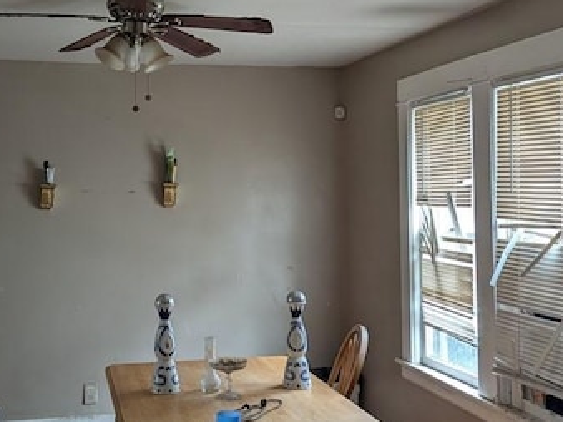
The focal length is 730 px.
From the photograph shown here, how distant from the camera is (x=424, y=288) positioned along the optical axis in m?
3.89

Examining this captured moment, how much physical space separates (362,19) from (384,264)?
1.50 meters

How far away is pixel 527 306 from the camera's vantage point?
3.03m

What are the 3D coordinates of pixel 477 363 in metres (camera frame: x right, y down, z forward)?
(0.86, 0.67, 3.40)

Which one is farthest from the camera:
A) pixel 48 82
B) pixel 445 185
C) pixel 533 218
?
pixel 48 82

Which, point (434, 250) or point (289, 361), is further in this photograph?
point (434, 250)

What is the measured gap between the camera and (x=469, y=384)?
348 cm

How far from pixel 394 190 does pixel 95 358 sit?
80.3 inches

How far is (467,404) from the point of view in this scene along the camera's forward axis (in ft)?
11.2

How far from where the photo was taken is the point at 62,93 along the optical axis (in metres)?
4.29

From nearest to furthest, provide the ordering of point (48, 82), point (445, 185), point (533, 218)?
point (533, 218) < point (445, 185) < point (48, 82)

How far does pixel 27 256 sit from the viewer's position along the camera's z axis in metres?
4.26

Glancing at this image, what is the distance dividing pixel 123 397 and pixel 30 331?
1.77 meters

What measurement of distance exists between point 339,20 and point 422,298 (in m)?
1.48

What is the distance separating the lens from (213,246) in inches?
181

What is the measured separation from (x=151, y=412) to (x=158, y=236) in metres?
2.02

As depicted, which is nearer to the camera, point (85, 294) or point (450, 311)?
point (450, 311)

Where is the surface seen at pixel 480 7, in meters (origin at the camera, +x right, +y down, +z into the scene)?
(0.85, -0.88, 3.22)

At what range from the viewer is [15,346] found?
4.25 metres

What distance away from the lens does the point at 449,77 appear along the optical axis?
348 cm

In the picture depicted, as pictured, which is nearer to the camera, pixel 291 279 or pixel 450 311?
pixel 450 311

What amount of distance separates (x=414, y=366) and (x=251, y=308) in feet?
3.87

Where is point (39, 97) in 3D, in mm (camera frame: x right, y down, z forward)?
(-1465, -687, 4245)
